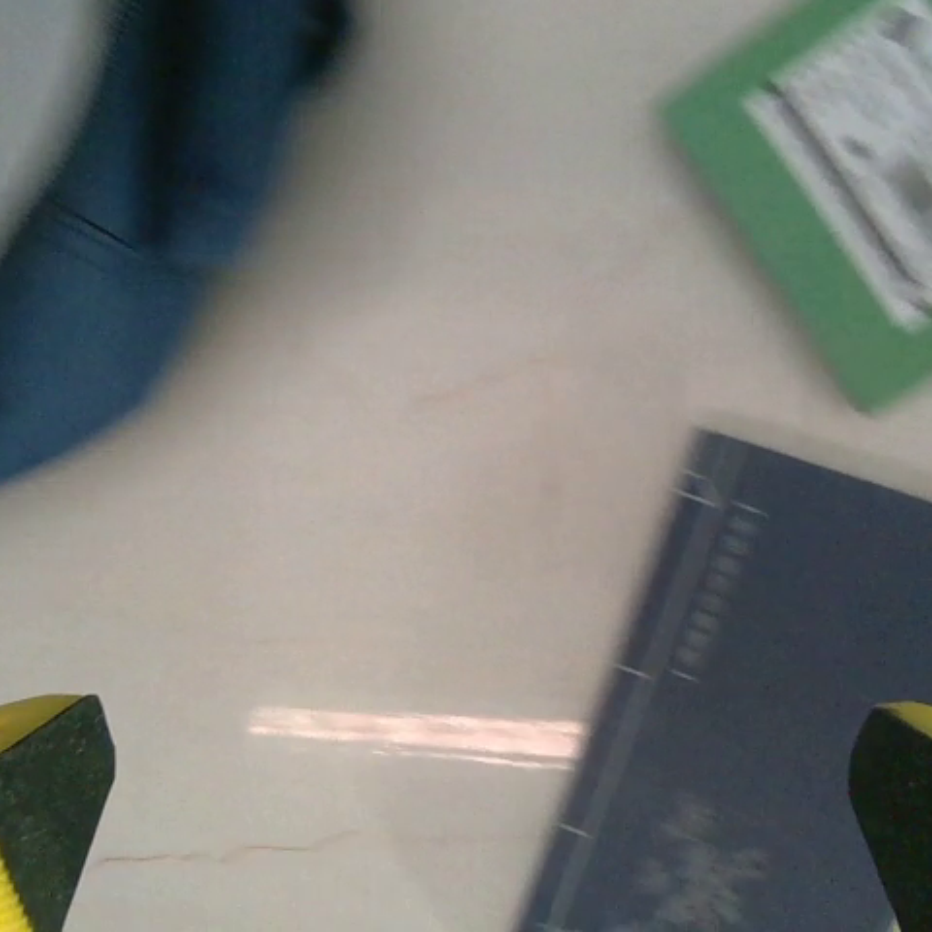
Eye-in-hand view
A lid slides in horizontally and hides the blurred blue strap @ (68, 331) only after hiding the green book @ (872, 185). From which side of the image does it enter: right or left?
right
Would the blurred blue strap @ (68, 331) have to move rightward in the image to sit directly above or below the green book @ (872, 185)?
yes
